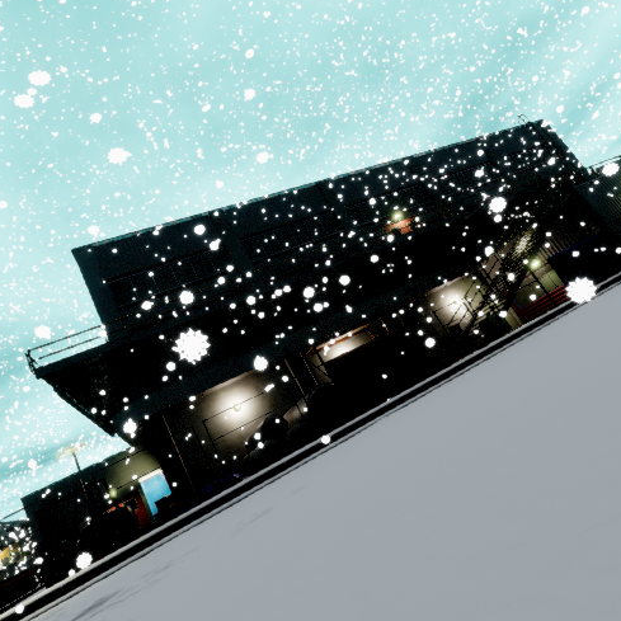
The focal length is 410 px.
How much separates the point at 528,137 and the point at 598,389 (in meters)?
42.3

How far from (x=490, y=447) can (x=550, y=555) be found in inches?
54.3

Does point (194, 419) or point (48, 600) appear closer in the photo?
point (48, 600)

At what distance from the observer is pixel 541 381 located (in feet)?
11.8

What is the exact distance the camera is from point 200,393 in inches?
766

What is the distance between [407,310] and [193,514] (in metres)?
20.1

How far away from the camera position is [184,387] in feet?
63.5

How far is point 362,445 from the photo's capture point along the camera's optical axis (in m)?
6.51

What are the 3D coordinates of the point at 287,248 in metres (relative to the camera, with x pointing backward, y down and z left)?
(-26.09, -3.93, 1.52)

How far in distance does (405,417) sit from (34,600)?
781cm

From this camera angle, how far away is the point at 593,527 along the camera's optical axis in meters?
1.05

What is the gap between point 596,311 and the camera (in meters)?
8.11

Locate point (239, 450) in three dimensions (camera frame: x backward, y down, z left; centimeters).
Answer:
(-2012, 708, 363)

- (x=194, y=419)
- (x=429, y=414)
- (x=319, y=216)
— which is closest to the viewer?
(x=429, y=414)

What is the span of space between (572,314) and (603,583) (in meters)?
12.9

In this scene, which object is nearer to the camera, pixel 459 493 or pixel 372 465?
pixel 459 493

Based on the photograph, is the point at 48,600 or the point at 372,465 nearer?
the point at 372,465

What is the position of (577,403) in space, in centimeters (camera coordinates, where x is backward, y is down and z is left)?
(-232, 52, -148)

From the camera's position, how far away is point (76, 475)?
2441cm

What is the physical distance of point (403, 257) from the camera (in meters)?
27.8

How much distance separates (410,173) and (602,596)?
33535 mm

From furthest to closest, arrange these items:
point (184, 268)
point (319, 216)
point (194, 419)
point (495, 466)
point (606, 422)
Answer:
point (319, 216) > point (184, 268) > point (194, 419) > point (495, 466) > point (606, 422)

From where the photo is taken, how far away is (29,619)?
6.86 m
